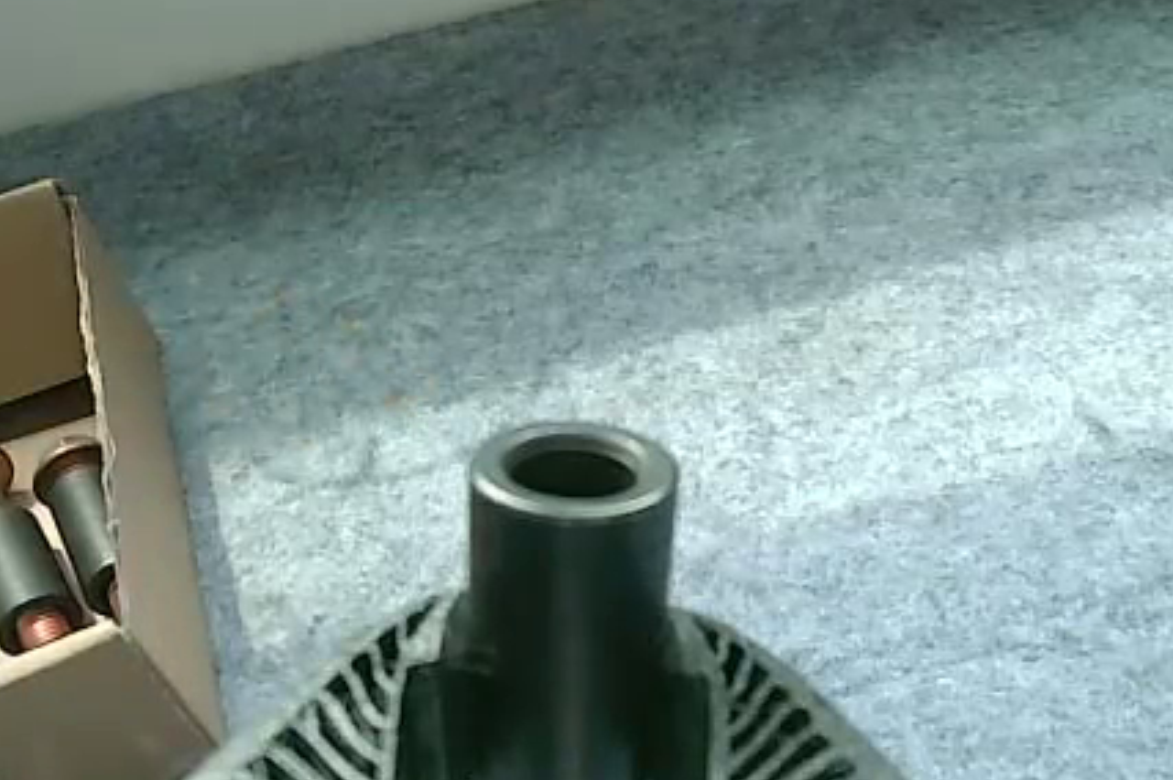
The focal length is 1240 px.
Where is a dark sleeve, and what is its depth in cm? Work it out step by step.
Position in the image: (570, 616)
Endpoints: (446, 631), (674, 631)
Apparent size = 674 - 446 = 228 px
True size ≈ 2.2 cm
Depth = focal length * true size / apparent size = 1240 * 2.2 / 228 = 12.0 cm
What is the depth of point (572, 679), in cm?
11.5
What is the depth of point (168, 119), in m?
0.434
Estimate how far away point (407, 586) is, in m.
0.276
